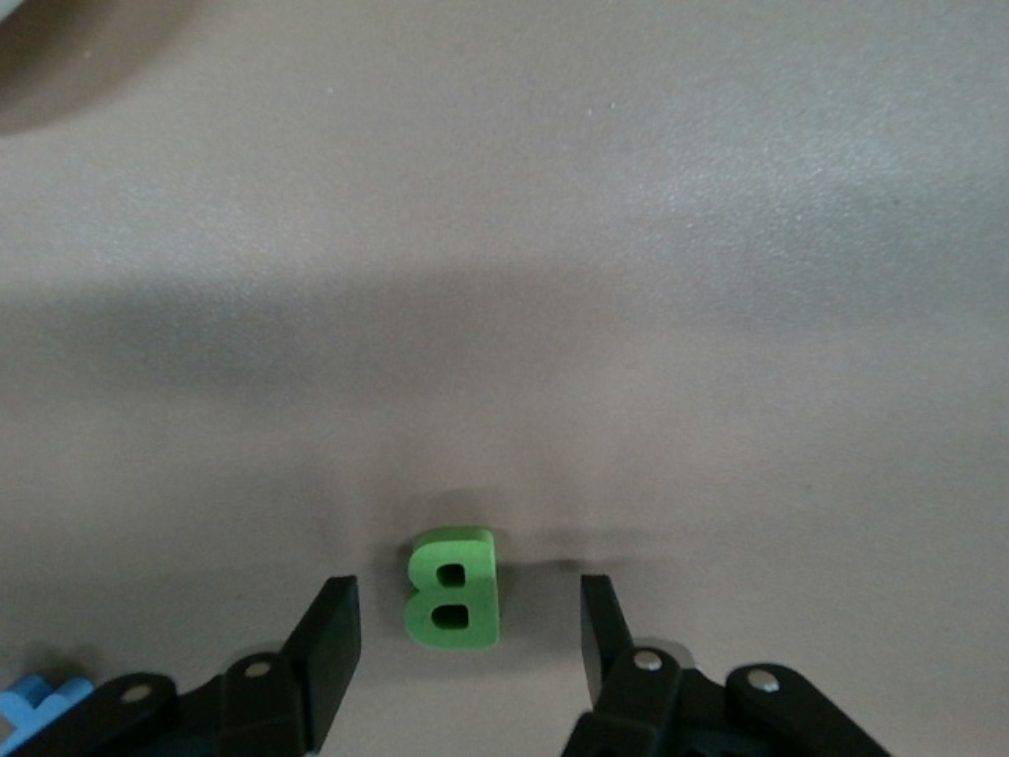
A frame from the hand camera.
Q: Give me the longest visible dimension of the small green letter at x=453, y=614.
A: 3.2 cm
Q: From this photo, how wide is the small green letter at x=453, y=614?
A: 2.1 cm
